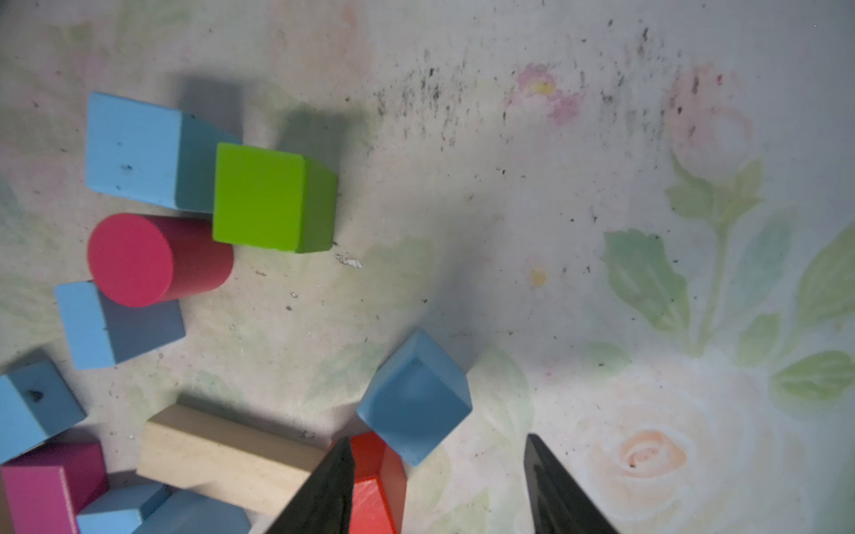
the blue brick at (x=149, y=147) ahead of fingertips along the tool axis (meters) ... 0.042
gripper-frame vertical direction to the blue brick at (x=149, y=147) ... up
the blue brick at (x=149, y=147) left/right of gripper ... left
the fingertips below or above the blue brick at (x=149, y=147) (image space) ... below
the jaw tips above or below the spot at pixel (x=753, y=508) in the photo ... above
